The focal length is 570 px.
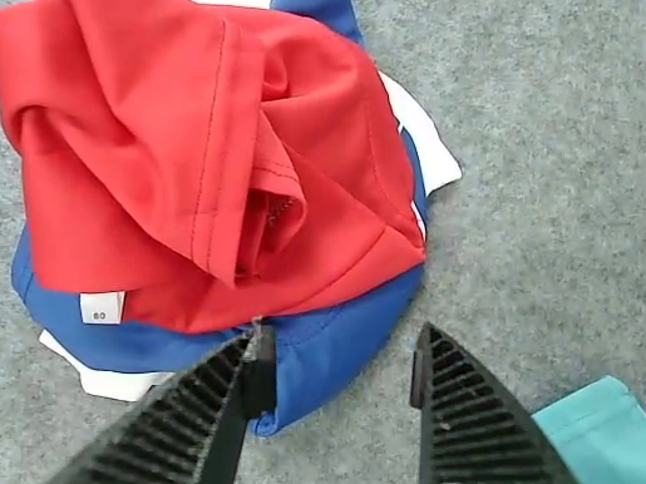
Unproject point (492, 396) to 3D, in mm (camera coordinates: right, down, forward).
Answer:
(30, 28, 104)

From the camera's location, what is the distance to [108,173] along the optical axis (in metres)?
0.206

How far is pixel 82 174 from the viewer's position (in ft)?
0.684

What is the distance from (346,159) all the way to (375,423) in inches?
5.46

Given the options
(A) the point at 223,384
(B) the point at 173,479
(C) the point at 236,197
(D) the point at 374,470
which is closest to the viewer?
(B) the point at 173,479

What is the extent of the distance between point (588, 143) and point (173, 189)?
236 millimetres

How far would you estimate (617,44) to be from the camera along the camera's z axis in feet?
1.080

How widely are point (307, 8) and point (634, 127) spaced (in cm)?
19.0

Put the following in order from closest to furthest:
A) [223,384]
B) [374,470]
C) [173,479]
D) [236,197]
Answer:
[173,479]
[223,384]
[236,197]
[374,470]

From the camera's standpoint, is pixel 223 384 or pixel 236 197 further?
pixel 236 197

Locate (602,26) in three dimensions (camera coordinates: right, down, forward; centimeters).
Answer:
(15.7, -12.1, 33.0)

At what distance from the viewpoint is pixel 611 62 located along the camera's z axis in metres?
0.328

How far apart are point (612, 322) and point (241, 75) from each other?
234 mm

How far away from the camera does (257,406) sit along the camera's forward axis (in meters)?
0.122

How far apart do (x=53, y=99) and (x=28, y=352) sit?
0.166 meters

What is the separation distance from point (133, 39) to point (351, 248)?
0.128 meters

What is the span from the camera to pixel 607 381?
0.958ft

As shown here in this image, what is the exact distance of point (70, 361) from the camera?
0.298 metres

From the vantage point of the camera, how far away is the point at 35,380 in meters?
0.301

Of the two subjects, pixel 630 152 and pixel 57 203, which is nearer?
pixel 57 203

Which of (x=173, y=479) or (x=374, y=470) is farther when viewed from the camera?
(x=374, y=470)

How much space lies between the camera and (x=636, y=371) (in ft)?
1.012

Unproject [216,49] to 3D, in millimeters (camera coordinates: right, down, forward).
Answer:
(-39, -70, 205)
